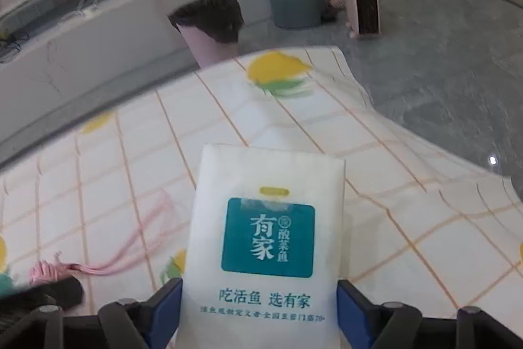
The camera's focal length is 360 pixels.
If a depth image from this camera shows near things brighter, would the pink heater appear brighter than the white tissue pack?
no

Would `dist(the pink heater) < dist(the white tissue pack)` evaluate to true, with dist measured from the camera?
no

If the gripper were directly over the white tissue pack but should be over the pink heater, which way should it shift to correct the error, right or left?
right

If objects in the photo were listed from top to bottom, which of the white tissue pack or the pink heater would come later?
the white tissue pack

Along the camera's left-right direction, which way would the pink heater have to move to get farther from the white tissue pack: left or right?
right

